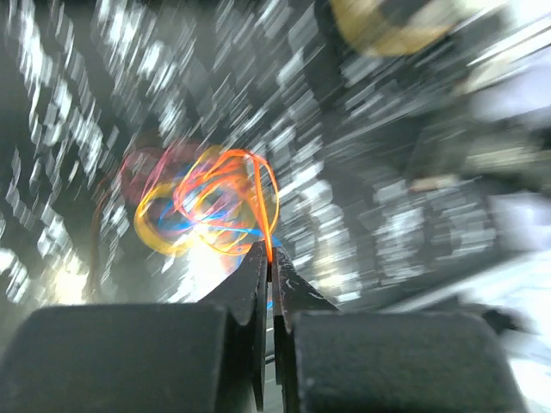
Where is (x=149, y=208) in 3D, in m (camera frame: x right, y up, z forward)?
(-0.157, 0.001, 0.412)

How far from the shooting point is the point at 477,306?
573 millimetres

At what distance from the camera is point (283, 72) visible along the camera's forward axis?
18.98 inches

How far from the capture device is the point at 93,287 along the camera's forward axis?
15.22 inches

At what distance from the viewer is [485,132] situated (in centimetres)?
25.1

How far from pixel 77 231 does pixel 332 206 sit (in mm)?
333

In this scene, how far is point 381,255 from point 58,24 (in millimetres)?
525

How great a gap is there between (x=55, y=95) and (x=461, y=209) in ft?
2.046

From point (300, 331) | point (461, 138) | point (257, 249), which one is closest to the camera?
point (300, 331)

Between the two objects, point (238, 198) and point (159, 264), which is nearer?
point (159, 264)

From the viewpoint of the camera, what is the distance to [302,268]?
474 millimetres

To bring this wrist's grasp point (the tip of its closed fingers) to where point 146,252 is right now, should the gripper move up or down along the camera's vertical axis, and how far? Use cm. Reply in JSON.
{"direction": "down", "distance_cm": 3.3}

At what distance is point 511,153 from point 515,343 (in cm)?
26.8

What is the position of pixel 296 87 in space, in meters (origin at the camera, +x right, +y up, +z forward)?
(0.029, 0.178, 0.487)

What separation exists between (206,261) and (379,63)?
0.411 m

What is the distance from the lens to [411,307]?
0.535 meters

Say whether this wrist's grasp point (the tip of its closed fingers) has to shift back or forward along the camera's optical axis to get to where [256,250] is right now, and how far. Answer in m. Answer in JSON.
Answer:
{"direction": "back", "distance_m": 0.020}

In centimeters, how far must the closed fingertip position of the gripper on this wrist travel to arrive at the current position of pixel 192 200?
30.1

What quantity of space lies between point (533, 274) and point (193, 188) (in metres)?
0.640

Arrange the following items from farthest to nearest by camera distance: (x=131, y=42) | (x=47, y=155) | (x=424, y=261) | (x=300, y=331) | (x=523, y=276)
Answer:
(x=523, y=276) → (x=424, y=261) → (x=131, y=42) → (x=47, y=155) → (x=300, y=331)

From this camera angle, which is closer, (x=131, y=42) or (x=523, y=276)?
(x=131, y=42)

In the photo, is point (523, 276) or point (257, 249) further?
point (523, 276)

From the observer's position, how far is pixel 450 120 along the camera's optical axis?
0.809 feet

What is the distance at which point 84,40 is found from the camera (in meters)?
0.399

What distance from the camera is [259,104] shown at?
18.39 inches

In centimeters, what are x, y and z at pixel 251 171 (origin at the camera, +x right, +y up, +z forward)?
(-3.4, 5.2, 45.7)

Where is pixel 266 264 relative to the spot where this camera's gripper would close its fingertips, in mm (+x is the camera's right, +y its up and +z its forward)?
(-2, 1, -35)
